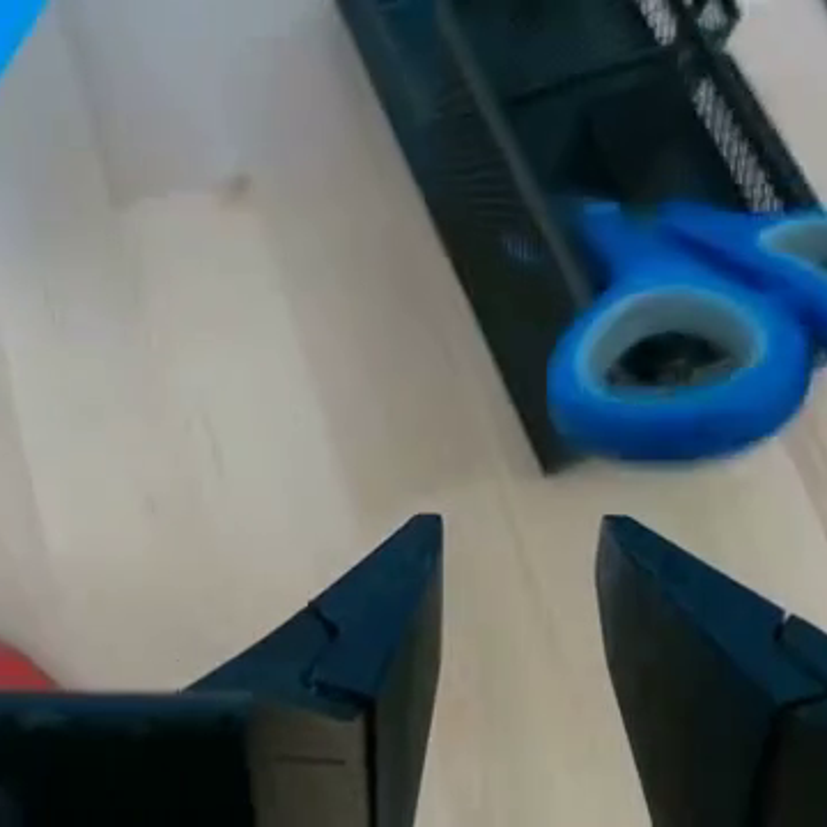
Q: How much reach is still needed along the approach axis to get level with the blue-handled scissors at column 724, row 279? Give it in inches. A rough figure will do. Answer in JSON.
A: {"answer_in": 1}
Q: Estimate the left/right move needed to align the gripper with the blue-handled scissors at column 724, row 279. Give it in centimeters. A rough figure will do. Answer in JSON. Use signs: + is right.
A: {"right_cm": 4}
